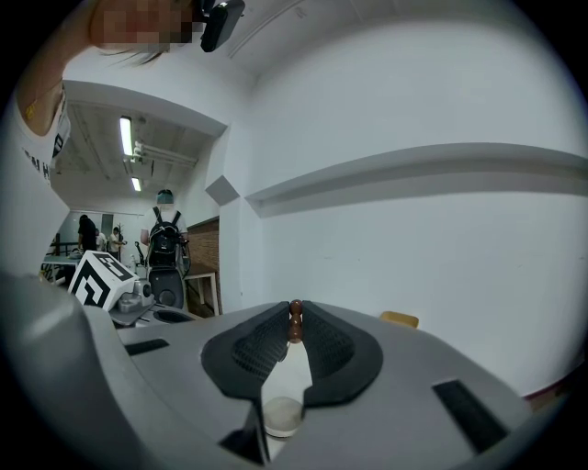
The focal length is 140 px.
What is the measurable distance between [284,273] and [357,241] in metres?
0.543

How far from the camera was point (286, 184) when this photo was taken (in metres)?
0.811

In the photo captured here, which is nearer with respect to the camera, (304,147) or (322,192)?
(304,147)

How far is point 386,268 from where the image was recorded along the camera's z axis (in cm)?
56.9

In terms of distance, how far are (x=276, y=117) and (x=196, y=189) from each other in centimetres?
217.6

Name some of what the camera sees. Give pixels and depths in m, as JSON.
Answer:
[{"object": "handle", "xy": [296, 321], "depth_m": 0.100}]

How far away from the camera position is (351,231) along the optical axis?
682mm

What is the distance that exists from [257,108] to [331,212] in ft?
4.105

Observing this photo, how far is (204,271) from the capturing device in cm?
168.7

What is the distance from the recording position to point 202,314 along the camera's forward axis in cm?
183.0

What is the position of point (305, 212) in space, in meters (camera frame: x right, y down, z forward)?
(0.059, -0.128, 0.858)

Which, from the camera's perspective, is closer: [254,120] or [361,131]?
[361,131]

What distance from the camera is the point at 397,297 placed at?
0.524 m

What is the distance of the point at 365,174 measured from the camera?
63.8 centimetres

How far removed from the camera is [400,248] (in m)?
0.536

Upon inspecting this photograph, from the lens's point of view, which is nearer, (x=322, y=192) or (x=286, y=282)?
(x=322, y=192)

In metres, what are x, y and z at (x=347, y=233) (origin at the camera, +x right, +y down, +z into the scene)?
(0.268, 0.004, 0.694)

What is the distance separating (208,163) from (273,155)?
178.2 centimetres
